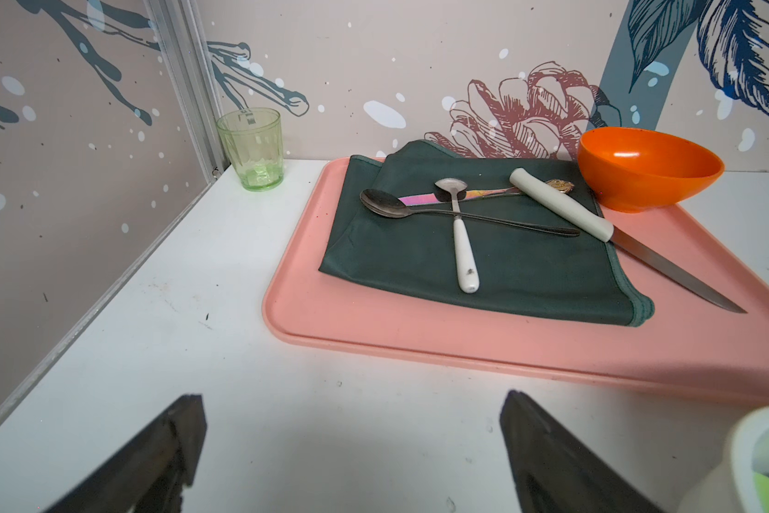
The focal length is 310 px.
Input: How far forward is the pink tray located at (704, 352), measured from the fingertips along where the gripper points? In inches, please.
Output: 3.5 in
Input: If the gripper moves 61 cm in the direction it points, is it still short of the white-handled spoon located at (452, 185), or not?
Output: no
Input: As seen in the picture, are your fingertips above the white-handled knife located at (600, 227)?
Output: no
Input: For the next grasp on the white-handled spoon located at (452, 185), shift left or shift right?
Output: right
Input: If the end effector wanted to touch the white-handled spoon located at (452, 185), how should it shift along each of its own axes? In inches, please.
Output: right: 4.5 in, down: 1.2 in, forward: 11.0 in
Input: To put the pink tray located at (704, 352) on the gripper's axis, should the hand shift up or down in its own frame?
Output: down
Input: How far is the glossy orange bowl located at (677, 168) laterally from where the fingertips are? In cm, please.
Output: right: 33.2 cm
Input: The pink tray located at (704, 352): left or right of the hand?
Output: right
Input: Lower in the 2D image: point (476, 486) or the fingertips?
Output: point (476, 486)
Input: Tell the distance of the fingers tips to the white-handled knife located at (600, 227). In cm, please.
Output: 30.5 cm
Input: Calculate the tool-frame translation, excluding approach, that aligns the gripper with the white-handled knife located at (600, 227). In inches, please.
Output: right: 9.1 in, down: 1.6 in
